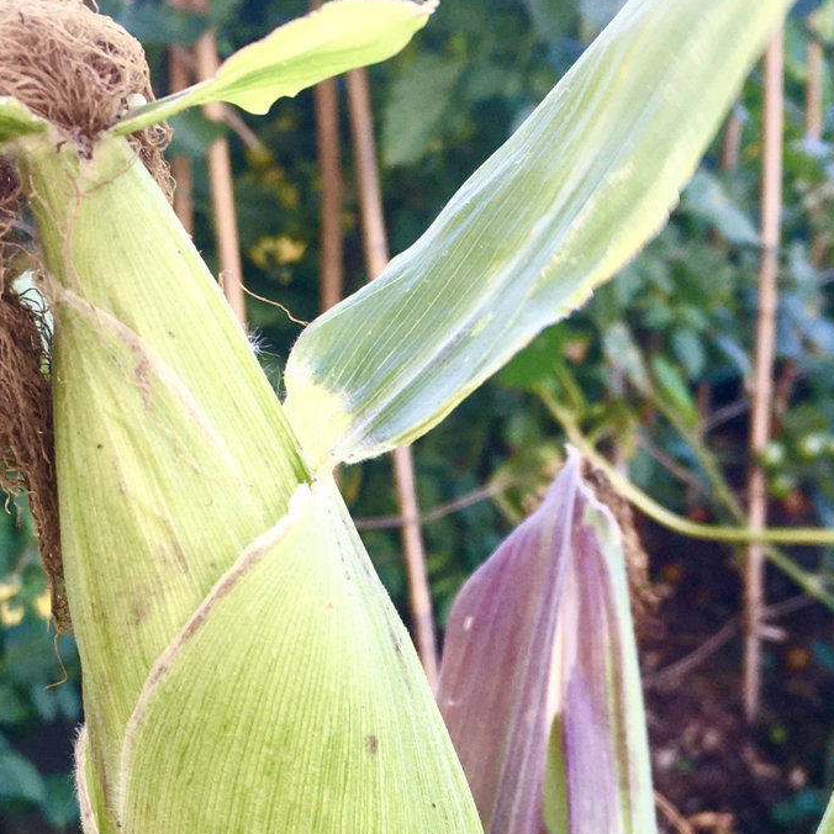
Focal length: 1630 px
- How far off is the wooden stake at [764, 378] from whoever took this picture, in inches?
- 39.9 inches
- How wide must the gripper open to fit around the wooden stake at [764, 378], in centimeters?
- 1.1 centimeters
